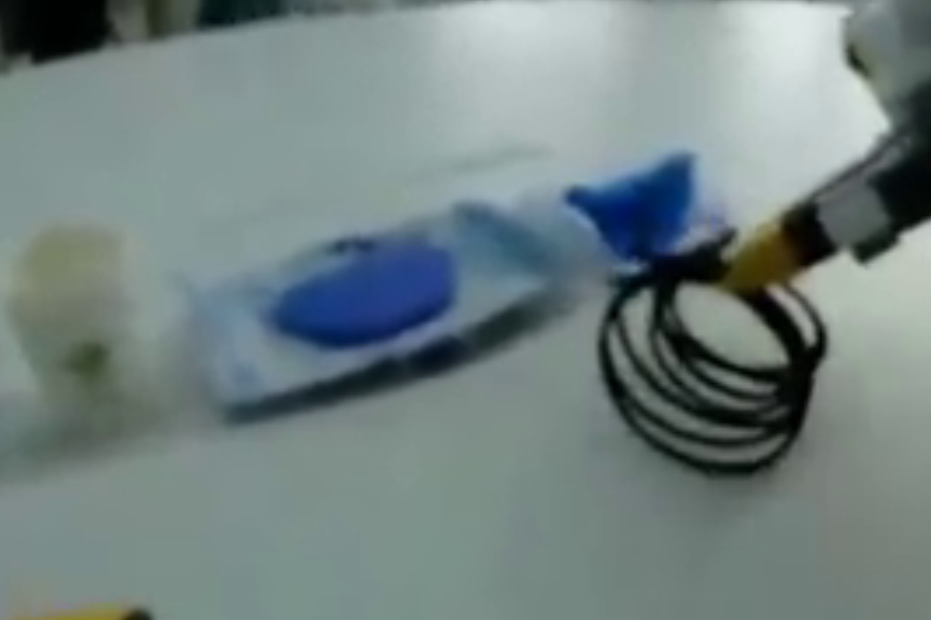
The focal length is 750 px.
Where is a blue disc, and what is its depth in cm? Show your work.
Position in the image: (376, 288)
Endpoints: (272, 311), (457, 274)
Size in pixels = sqrt((457 - 272)^2 + (311 - 274)^2) = 189 px
Actual size: about 10.7 cm
Depth = focal length * actual size / size in pixels = 750 * 10.7 / 189 = 42.5 cm
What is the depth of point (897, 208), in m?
0.318
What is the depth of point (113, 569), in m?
0.243
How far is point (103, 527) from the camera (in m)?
0.259
